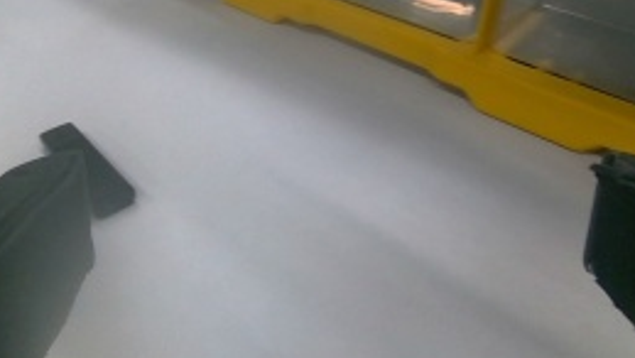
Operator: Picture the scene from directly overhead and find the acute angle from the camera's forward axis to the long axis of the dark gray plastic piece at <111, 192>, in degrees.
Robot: 43
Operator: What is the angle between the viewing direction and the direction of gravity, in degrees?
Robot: 48
